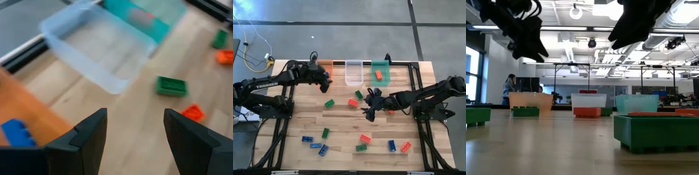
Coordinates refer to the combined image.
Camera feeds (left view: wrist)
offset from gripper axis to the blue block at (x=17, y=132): 155 millimeters left, then 72 millimeters down
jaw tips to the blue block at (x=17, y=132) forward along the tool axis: 82 millimeters
